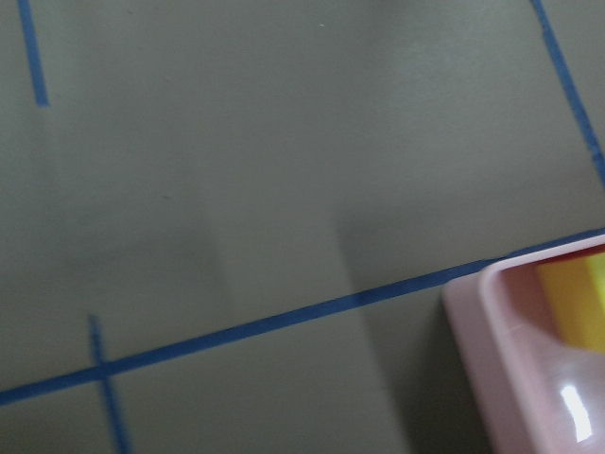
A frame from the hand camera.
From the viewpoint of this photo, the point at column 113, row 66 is 34.9 cm away.
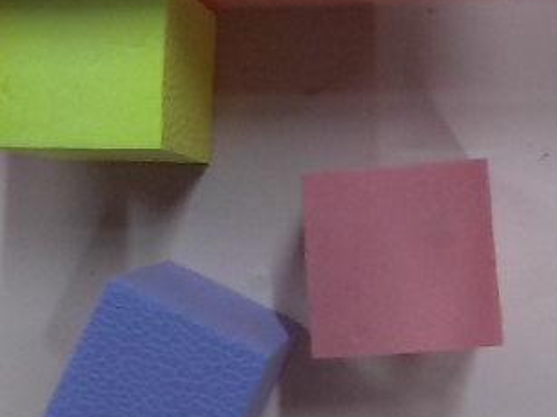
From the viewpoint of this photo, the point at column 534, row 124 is 32.3 cm away.
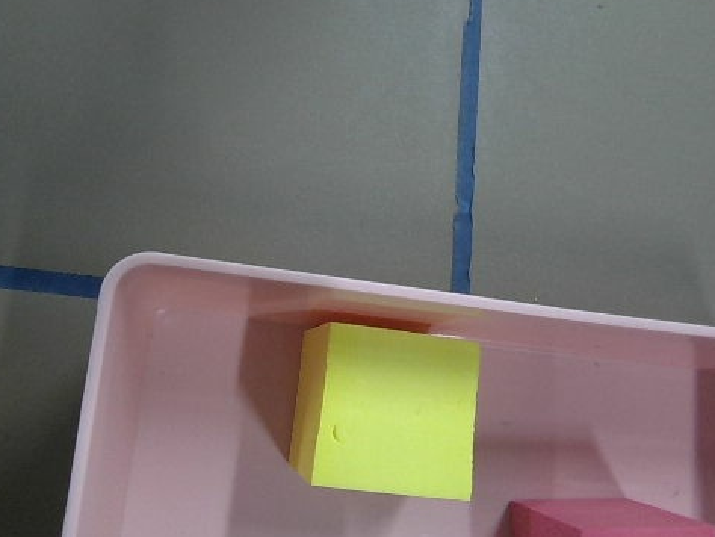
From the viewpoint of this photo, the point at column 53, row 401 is 30.5 cm away.
